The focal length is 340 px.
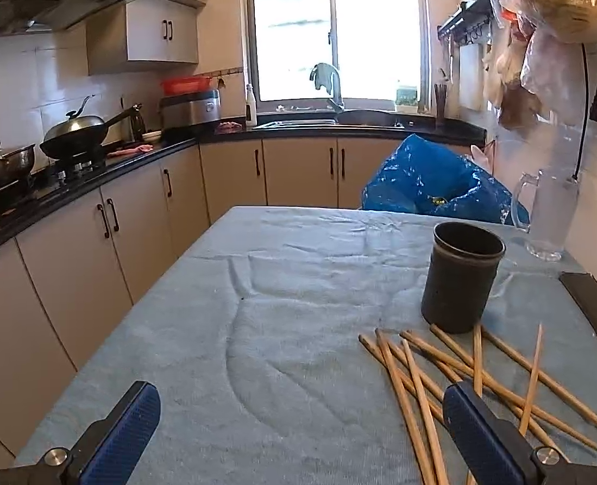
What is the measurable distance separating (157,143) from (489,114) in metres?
1.600

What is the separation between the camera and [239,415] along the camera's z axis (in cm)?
24.9

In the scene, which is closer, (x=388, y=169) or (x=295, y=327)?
(x=295, y=327)

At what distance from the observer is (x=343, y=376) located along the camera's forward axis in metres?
0.287

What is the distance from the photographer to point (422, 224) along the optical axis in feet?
2.003

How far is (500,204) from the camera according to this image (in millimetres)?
752

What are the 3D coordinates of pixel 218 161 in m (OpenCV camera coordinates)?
(-0.416, -0.433, 1.697)

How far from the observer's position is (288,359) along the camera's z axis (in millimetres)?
309

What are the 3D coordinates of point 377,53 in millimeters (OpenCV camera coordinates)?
(491, -1224, 1855)

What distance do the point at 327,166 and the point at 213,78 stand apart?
3.644 feet

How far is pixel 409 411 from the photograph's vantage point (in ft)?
0.777

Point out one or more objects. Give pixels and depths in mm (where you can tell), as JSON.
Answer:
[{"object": "black phone", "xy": [596, 304]}, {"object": "upright dark cylindrical holder", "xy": [460, 277], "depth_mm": 305}, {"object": "glass jug", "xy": [547, 213]}, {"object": "blue cloth-covered table", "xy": [283, 360], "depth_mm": 309}, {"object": "blue bag", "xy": [440, 186], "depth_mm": 895}]

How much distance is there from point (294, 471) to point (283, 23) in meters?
2.391

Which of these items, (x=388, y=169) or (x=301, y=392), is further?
(x=388, y=169)

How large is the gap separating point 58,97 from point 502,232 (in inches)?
73.12

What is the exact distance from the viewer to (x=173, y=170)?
1471 mm

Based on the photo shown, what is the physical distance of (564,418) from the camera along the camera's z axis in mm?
205

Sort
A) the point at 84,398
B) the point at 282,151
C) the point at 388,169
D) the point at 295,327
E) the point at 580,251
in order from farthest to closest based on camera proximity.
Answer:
the point at 282,151
the point at 388,169
the point at 580,251
the point at 295,327
the point at 84,398
